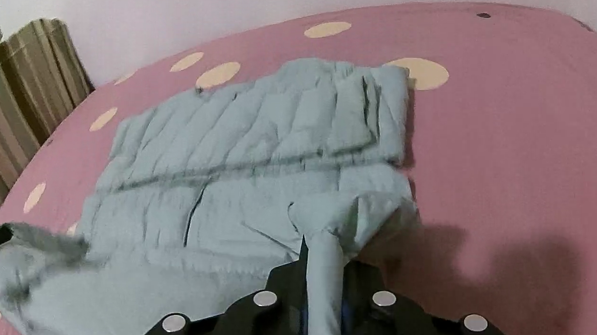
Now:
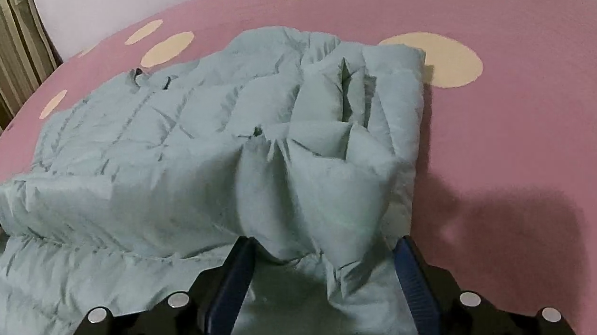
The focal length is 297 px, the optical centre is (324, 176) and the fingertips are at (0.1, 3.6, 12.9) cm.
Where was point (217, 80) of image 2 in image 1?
[275, 93]
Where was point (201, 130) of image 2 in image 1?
[280, 121]
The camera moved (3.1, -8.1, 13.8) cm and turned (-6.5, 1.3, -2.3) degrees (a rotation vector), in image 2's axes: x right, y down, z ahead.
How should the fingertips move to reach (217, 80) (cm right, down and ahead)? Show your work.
Same point in image 1: (275, 93)
Lens distortion: too large to triangulate
Depth ≈ 27.2 cm
Right of the camera ≈ -10.7 cm
Down from the camera ≈ -9.6 cm
Offset = (right, down, depth) - fingertips = (-10.7, -9.6, 27.2) - (0.1, 3.6, 12.9) = (-10.8, -13.2, 14.3) cm
Would closing now pinch that exact spot? no
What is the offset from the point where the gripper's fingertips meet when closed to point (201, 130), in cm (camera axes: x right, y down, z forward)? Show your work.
Same point in image 1: (280, 121)
Lens distortion: too large to triangulate
Depth ≈ 21.3 cm
Right of the camera ≈ -9.5 cm
Down from the camera ≈ -3.5 cm
Offset = (right, down, depth) - fingertips = (-9.5, -3.5, 21.3) - (0.1, 3.6, 12.9) = (-9.6, -7.1, 8.4) cm
Would closing now pinch that exact spot? no
